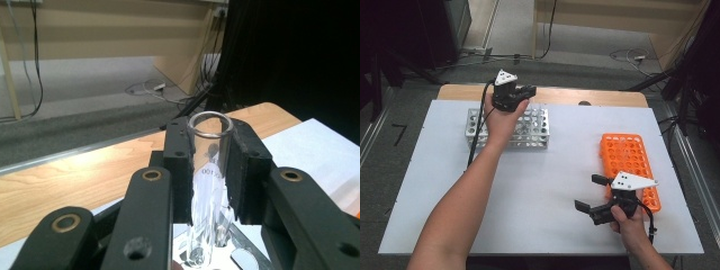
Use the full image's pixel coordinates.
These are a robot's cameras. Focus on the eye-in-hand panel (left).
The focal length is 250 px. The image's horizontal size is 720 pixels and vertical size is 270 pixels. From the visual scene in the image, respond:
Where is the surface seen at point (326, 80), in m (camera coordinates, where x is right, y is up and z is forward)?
(0.640, 0.238, 1.055)

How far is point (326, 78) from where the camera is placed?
41.49 inches

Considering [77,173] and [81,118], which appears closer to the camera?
[77,173]

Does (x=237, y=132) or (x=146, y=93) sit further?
(x=146, y=93)

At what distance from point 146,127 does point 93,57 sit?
497mm

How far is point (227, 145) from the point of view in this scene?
93 millimetres

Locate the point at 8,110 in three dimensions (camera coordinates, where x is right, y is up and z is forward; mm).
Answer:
(-976, 138, 1382)

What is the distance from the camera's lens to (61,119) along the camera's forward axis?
1.412 metres

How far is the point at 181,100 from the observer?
183.7 centimetres

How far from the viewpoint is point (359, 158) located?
1.372ft

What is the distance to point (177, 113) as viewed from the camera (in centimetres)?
169.4

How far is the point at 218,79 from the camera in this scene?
4.690 feet

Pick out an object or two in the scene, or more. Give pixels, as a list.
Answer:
- clear glass test tube [209,169]

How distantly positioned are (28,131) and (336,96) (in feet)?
4.933

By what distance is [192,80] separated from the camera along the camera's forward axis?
72.23 inches

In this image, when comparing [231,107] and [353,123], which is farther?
[231,107]

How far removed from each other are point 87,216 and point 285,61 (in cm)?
132.0

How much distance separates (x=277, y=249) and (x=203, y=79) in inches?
72.11
